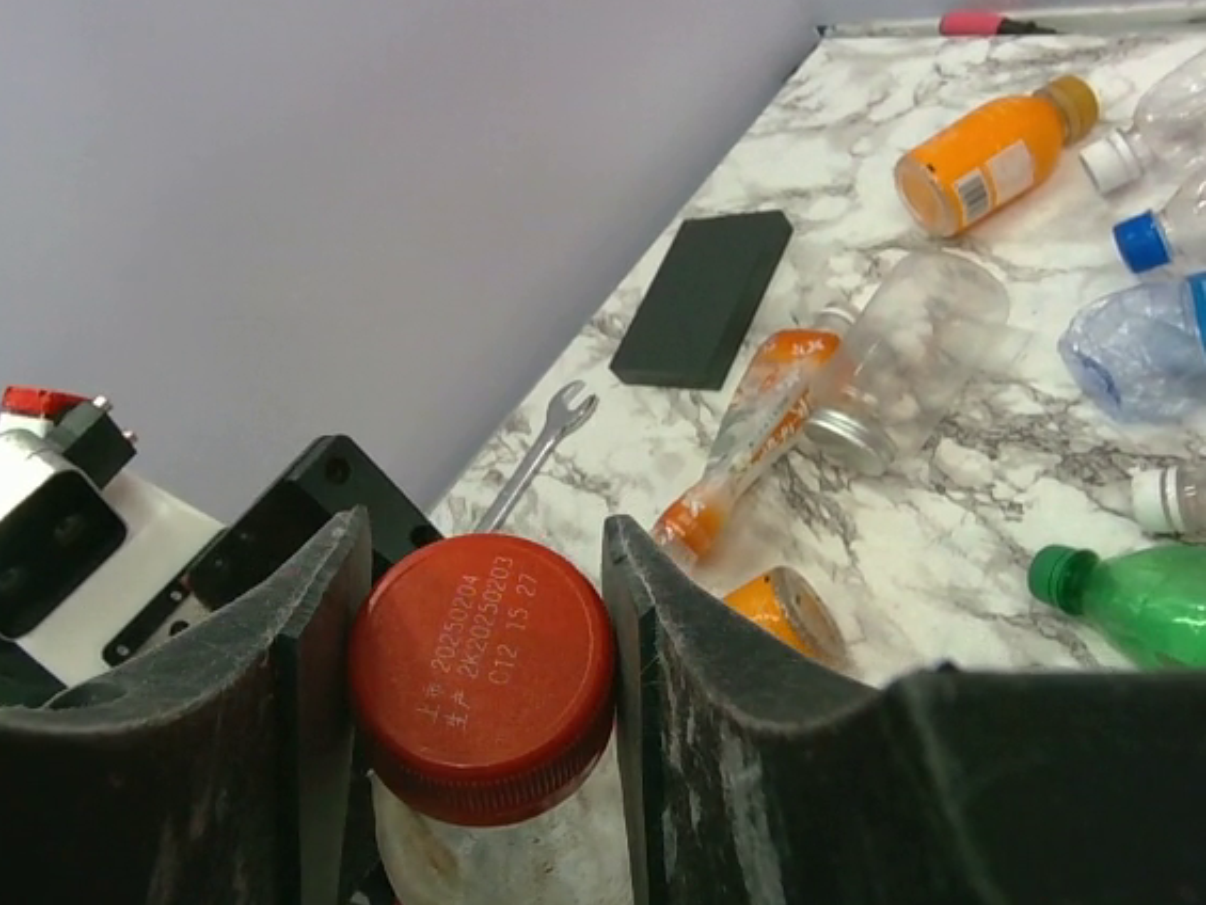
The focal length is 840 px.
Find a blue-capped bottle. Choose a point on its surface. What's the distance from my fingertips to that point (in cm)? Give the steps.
Where the fingertips would meet: pixel (496, 534), depth: about 14.9 cm
Blue-capped bottle: pixel (1132, 348), depth: about 41.3 cm
Ahead = object depth - fingertip depth = 41.3 - 14.9 = 26.4 cm
Right of the fingertips: about 30.7 cm
Down from the fingertips: about -5.7 cm
Distance = sqrt(ahead^2 + right^2 + down^2) = sqrt(26.4^2 + 30.7^2 + (-5.7)^2) = 40.9 cm
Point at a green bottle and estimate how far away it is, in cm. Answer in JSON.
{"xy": [1147, 598], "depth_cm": 34.3}
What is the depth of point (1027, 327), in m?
0.50
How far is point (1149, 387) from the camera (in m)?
0.41
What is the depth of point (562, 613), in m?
0.12
